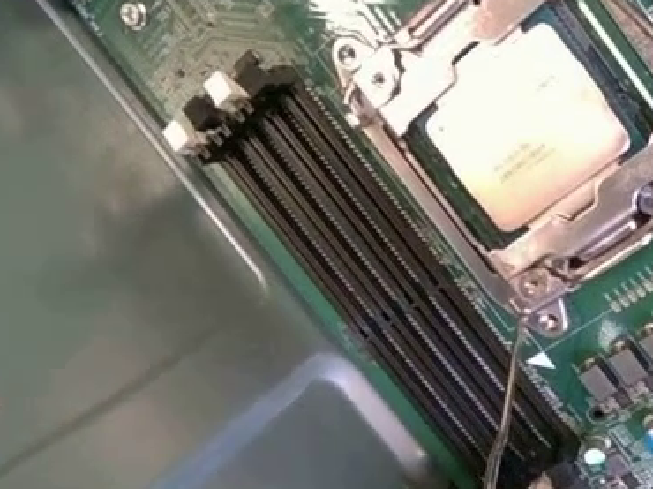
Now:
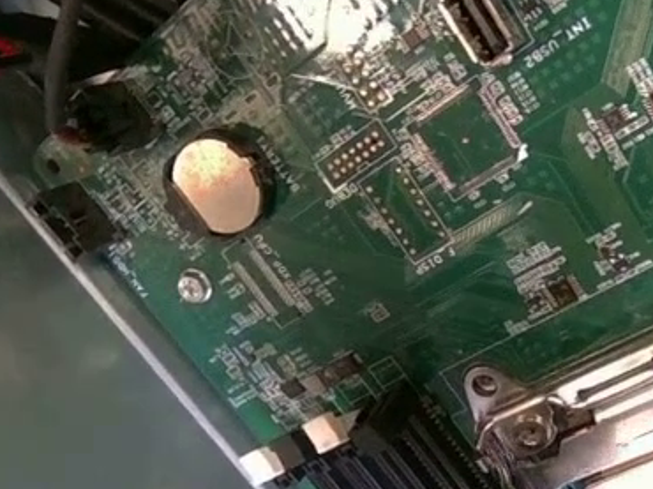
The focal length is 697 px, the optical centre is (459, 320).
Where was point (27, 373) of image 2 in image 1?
[0, 48]
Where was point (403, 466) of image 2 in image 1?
[293, 142]
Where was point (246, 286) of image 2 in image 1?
[171, 8]
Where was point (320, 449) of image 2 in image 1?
[216, 101]
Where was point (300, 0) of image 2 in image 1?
out of view
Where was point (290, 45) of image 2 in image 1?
out of view
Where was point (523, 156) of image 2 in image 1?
out of view
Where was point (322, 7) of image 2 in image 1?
out of view
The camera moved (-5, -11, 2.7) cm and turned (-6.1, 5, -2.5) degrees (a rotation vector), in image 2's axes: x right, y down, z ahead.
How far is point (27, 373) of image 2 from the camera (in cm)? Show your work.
Match in image 1: (0, 48)
Lens distortion: too large to triangulate
Depth by eye ≈ 14.1 cm
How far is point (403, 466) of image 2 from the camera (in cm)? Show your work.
Match in image 1: (293, 142)
Lens distortion: small
With the camera's turn undone = (293, 142) rotated by (6.1, -5, 2.5) degrees = (230, 46)
Shift in y = 46 − 466 = -420 px
Pixels from centre = 46 − 320 = -274 px
Depth = (focal length × move down − pixels from centre × move ahead) ÷ shift = (697 × (-11) − (-274) × 2.7) ÷ (-420) = (-7667 − (-739.8)) ÷ (-420) = -6927.2 ÷ (-420) = 16.5 cm
